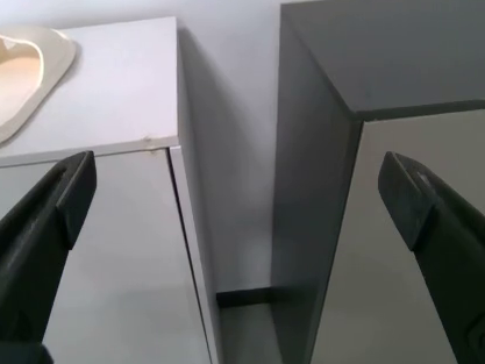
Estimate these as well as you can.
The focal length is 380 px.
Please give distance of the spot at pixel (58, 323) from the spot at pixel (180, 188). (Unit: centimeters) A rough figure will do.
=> Straight line: 39 cm.
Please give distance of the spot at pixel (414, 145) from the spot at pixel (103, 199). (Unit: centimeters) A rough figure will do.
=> Straight line: 36 cm.
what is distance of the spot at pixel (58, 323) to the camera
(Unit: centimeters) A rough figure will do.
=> Somewhere near 64 cm.
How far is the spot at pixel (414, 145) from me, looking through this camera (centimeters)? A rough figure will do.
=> Maybe 45 cm.
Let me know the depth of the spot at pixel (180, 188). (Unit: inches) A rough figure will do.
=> It's 18 in away.
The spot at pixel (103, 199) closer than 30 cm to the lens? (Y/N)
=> N
